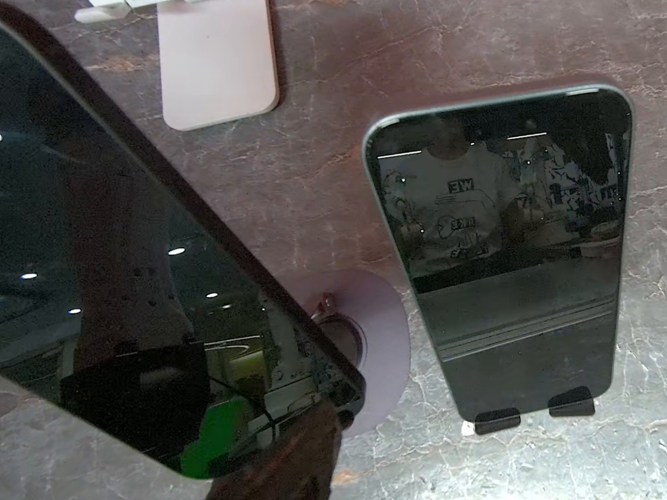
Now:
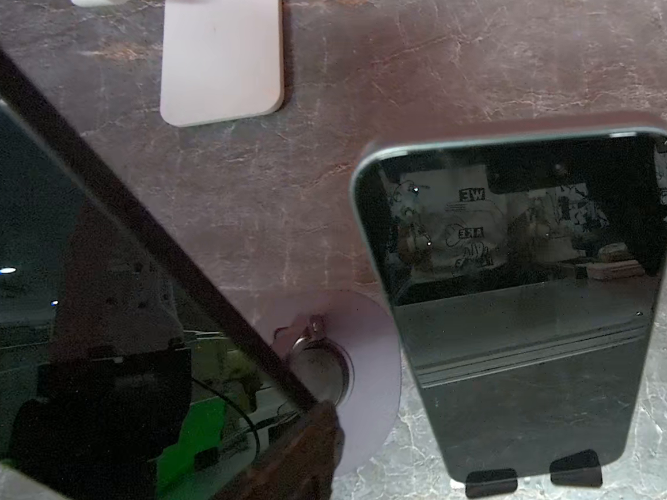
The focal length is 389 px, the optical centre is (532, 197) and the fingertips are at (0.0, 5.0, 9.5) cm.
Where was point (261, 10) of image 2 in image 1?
[251, 15]
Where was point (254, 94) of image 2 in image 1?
[250, 95]
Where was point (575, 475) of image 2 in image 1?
[571, 407]
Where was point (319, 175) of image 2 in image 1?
[319, 166]
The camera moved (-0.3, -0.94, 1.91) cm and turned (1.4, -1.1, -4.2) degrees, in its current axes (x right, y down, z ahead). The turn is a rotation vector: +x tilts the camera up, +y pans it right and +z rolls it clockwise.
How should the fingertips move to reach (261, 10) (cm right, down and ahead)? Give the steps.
In image 1: (251, 15)
Lens distortion: small, but non-square pixels can throw off triangulation
Depth by eye: about 23.0 cm
Right of the camera: about -16.0 cm
Down from the camera: about -10.4 cm
From the fingertips = (right, down, depth) - fingertips = (-16.0, -10.4, 23.0) - (0.0, 5.0, 9.5) = (-16.0, -15.4, 13.5) cm
If I closed now, would that point be between the fingertips? no
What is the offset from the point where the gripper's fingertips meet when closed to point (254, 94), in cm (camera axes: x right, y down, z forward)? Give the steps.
In image 1: (250, 95)
Lens distortion: small
With the camera's turn undone = (250, 95) rotated by (-1.4, 1.1, 4.2) degrees = (271, 87)
Shift in x = 271 - 254 = 17 px
Pixels from centre = 271 - 532 = -261 px
Depth = (focal length * move right - pixels from centre * move ahead) / shift = (389 * (-0.3) - (-261) * 1.91) / 17 = (-116.7 - (-498.51)) / 17 = 381.81 / 17 = 22.5 cm
Right of the camera: about -16.1 cm
Down from the camera: about -5.6 cm
From the fingertips = (right, down, depth) - fingertips = (-16.1, -5.6, 22.5) - (0.0, 5.0, 9.5) = (-16.1, -10.6, 13.0) cm
If I closed now, would that point be between the fingertips? no
